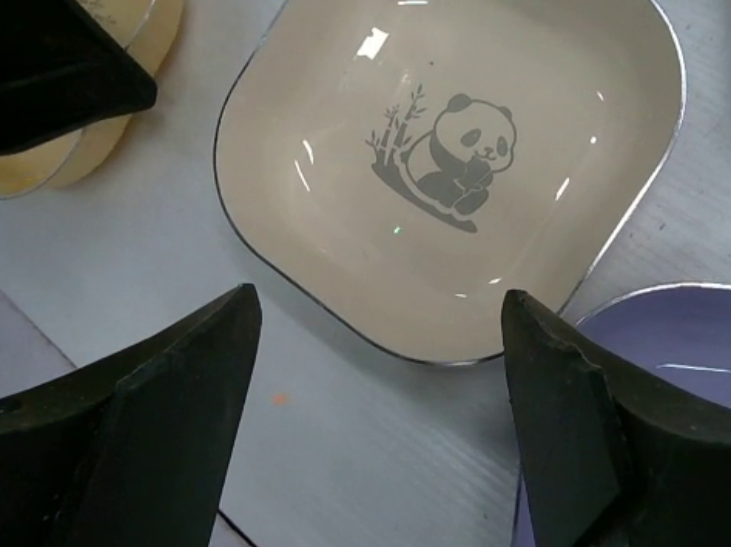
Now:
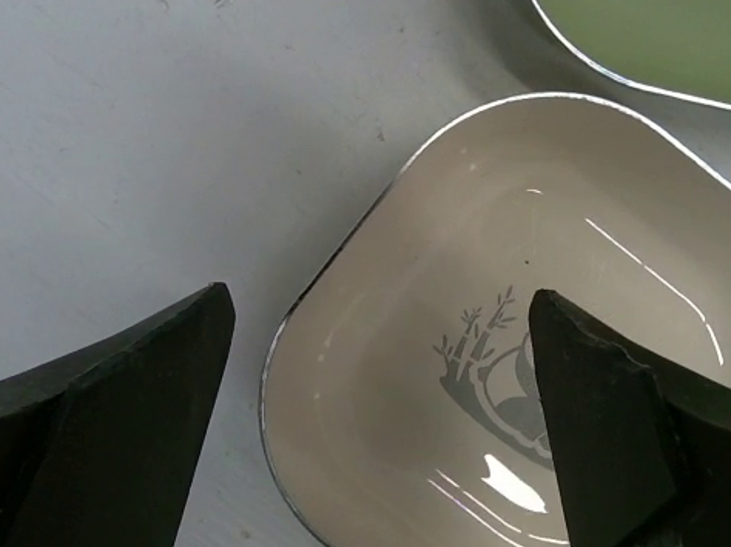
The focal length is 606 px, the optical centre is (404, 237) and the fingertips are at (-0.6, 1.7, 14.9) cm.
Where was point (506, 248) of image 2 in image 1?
[411, 53]
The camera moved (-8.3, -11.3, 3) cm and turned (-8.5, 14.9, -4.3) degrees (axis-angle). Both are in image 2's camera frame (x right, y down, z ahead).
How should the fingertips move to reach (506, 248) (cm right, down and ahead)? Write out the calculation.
Match in image 1: (411, 53)
Lens distortion: small
With the camera's turn undone = (411, 53) rotated by (8.5, -14.9, 4.3) degrees = (265, -63)
Parallax in y = -63 - 248 = -311 px
Pixels from centre = -63 - 237 = -300 px
Depth = (focal length × move down - pixels from centre × move ahead) / parallax = (606 × (-11.3) - (-300) × 3) / (-311) = (-6847.8 - (-900)) / (-311) = -5947.8 / (-311) = 19.1 cm
Right of the camera = (x - centre x) × depth / focal length = (506 - 404) × 19.1 / 606 = 3.2 cm
Down from the camera = (y - centre y) × depth / focal length = (248 - 237) × 19.1 / 606 = 0.3 cm
From the fingertips = (right, down, depth) - fingertips = (3.2, 0.3, 19.1) - (-0.6, 1.7, 14.9) = (3.8, -1.4, 4.2) cm
Would the fingertips close on that exact spot? no
